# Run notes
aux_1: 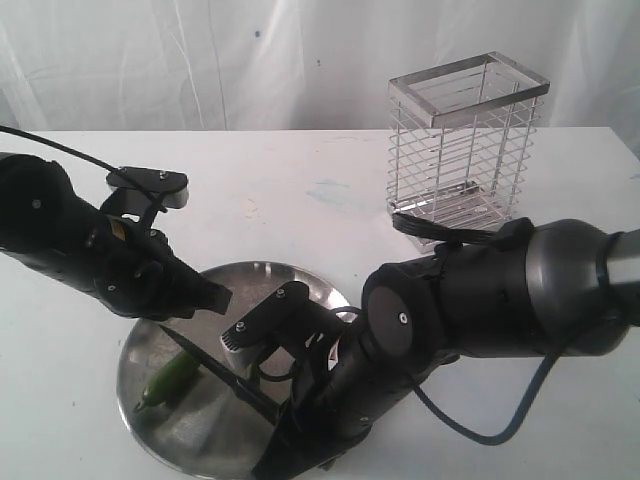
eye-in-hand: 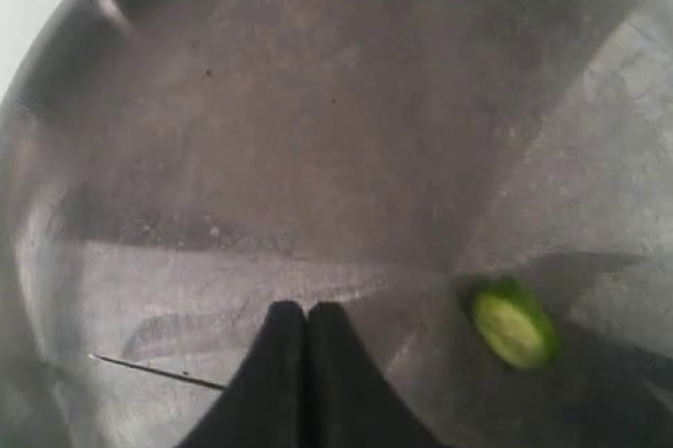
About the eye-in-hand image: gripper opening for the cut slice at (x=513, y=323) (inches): 0.7
